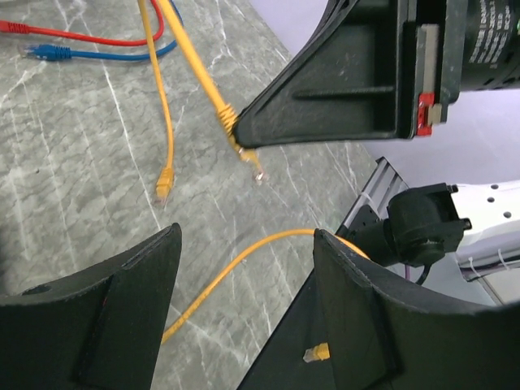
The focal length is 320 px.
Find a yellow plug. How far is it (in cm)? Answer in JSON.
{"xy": [165, 183], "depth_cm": 32.2}
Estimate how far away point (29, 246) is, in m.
0.238
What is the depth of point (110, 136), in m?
0.319
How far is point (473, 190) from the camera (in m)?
0.359
